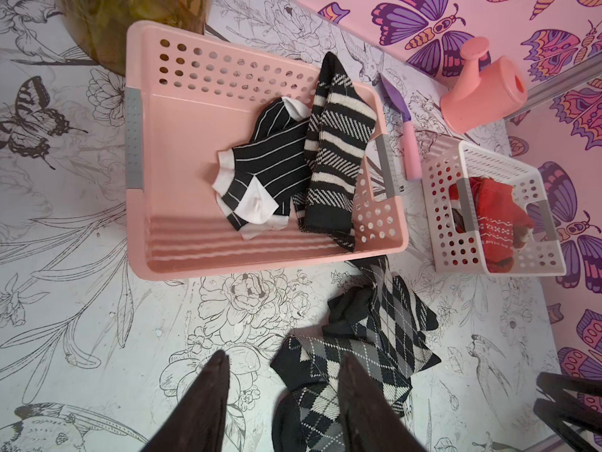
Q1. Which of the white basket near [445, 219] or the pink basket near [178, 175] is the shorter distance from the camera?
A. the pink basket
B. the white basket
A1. A

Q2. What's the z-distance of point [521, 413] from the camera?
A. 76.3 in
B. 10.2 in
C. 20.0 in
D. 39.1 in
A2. C

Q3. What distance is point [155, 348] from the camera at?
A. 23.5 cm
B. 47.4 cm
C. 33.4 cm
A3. A

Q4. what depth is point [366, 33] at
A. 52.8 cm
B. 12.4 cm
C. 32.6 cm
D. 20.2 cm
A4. A

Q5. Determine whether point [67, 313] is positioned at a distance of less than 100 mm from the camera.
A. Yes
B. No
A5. B

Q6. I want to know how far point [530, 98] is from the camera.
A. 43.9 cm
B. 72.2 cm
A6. B

